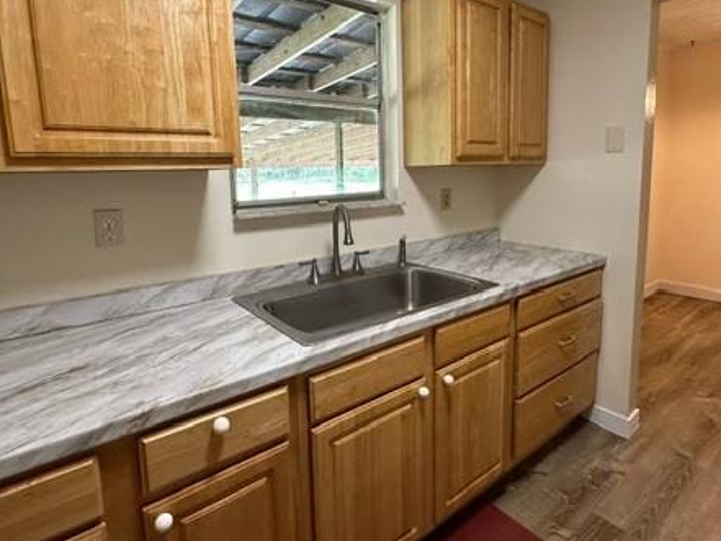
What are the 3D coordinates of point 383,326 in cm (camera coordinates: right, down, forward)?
(7, 15, 127)

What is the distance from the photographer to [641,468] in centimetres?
199

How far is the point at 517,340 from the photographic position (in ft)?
5.66

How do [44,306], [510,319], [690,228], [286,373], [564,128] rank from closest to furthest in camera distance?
[286,373]
[44,306]
[510,319]
[564,128]
[690,228]

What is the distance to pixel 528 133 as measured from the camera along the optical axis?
2114mm

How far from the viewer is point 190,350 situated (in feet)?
3.86

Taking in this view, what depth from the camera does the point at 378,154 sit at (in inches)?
80.9

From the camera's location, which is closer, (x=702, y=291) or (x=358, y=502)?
(x=358, y=502)

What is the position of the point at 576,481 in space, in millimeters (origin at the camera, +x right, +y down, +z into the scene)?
(955, 909, 1938)

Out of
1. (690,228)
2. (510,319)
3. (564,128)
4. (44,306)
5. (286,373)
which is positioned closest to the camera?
(286,373)

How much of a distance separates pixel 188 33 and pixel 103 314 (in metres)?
0.90

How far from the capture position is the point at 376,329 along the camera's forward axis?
1.25 metres

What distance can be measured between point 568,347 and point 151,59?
1959mm

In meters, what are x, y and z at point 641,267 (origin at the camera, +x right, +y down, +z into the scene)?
(1.38, -0.02, 2.03)

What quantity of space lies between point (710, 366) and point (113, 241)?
11.6 ft

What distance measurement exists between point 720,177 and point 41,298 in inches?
198

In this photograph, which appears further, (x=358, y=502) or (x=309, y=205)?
(x=309, y=205)

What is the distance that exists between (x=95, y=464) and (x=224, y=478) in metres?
0.28

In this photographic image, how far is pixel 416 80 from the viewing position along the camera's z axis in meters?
1.91

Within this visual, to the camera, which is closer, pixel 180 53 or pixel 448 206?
pixel 180 53

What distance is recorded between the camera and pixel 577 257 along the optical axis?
2.08 m

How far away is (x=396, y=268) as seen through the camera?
198 centimetres

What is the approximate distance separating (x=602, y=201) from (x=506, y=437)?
1.22 m
